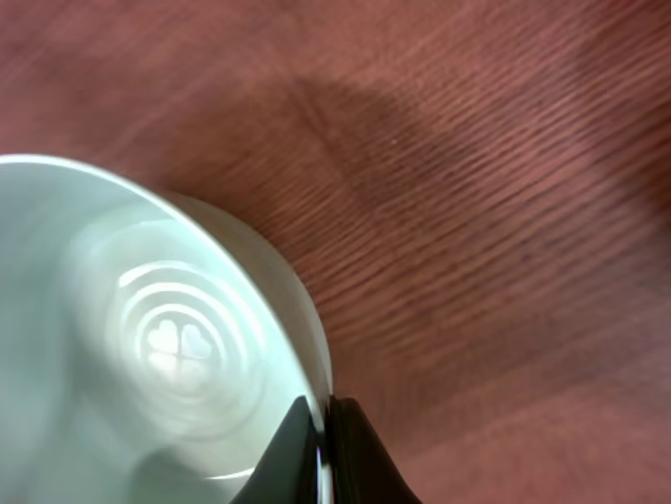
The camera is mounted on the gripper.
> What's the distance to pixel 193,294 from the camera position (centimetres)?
12.9 cm
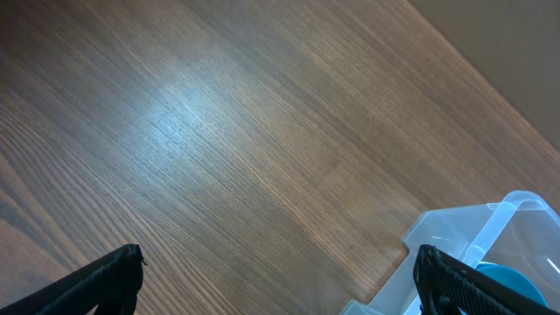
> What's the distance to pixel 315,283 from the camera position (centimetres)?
35.4 cm
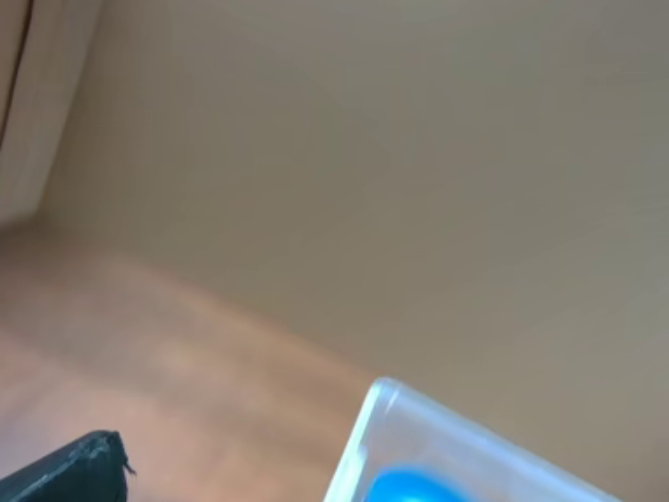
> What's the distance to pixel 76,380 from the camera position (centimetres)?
69.2 cm
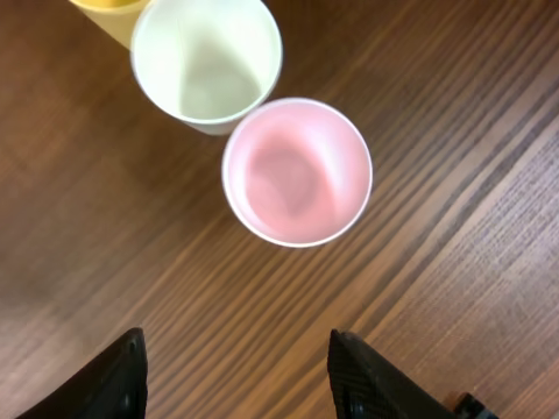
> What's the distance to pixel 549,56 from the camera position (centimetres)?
29.5 cm
